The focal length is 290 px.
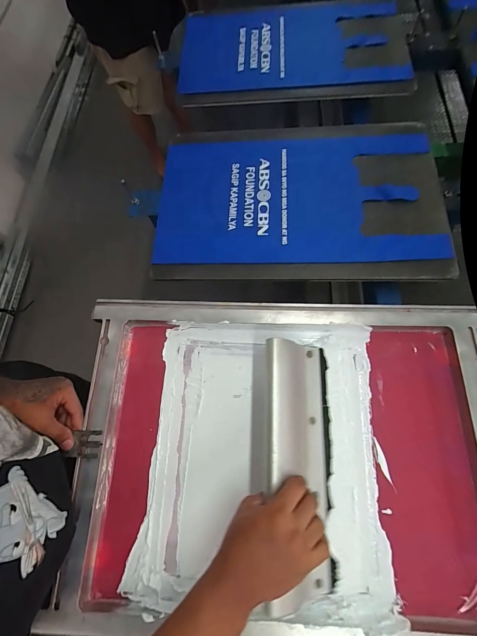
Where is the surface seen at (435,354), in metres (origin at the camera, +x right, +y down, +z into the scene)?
(0.330, 0.061, 0.490)

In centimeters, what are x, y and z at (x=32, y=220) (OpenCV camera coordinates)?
(-105.9, -50.2, 150.0)

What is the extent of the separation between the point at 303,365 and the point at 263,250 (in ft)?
0.87

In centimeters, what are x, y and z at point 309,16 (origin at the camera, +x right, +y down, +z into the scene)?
(21.6, -91.9, 89.0)

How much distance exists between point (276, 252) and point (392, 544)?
0.52m

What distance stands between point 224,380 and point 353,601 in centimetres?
34.3

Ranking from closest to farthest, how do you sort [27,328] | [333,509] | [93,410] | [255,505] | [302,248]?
1. [255,505]
2. [333,509]
3. [93,410]
4. [302,248]
5. [27,328]

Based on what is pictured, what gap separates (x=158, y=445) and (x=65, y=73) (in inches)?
94.99

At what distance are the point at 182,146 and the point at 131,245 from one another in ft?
3.87

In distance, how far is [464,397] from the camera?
0.46 m

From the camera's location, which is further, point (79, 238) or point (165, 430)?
point (79, 238)

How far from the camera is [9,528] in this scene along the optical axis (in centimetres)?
26.3

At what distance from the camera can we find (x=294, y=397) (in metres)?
0.44

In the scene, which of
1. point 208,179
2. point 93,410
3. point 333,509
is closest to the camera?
point 333,509

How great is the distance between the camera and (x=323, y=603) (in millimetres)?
390

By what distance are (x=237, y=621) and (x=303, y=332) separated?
0.38m

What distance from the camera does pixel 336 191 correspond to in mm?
640

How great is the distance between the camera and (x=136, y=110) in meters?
1.31

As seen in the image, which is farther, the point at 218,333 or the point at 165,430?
the point at 218,333

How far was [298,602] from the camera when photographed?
14.24 inches

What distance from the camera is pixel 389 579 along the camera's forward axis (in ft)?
1.31

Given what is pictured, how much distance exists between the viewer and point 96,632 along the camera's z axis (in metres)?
0.38

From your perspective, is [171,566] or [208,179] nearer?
[171,566]
